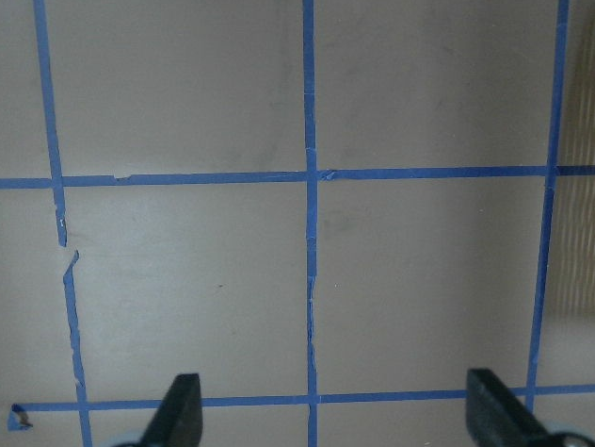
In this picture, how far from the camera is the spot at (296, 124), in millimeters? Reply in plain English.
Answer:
Estimated at 417 millimetres.
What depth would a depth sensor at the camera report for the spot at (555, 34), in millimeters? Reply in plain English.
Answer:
408 millimetres from the camera.
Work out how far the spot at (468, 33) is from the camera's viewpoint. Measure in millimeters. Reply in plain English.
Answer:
About 405 millimetres.
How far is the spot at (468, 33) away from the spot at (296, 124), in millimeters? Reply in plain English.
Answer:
I'd say 180 millimetres.
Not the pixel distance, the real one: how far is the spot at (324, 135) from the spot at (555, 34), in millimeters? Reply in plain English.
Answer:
~236 millimetres
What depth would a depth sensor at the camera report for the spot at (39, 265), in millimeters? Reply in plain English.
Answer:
Estimated at 438 millimetres.
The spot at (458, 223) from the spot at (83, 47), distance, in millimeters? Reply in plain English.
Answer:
Just about 394 millimetres.
